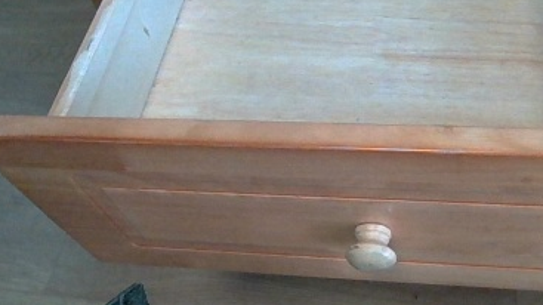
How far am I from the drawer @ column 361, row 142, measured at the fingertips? 14 cm
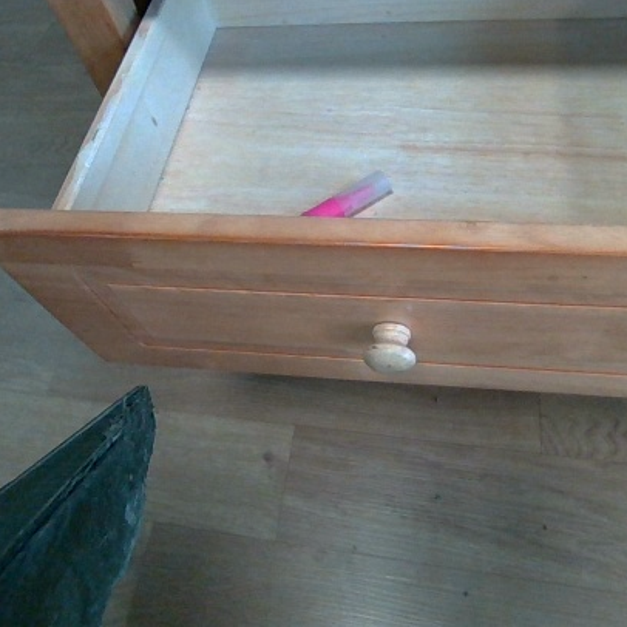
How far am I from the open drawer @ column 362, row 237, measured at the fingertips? 14 cm
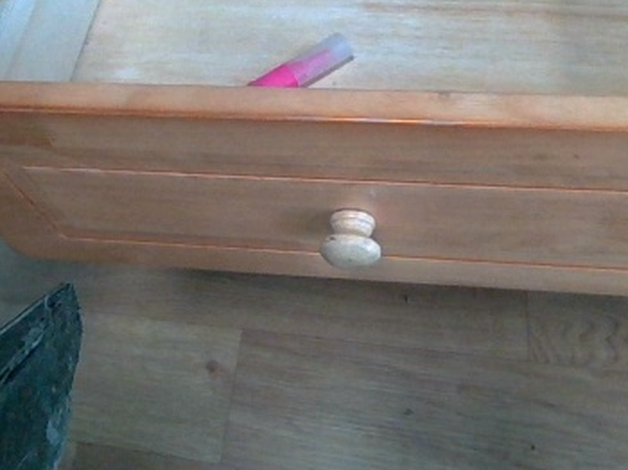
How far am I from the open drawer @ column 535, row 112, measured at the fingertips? 15 cm
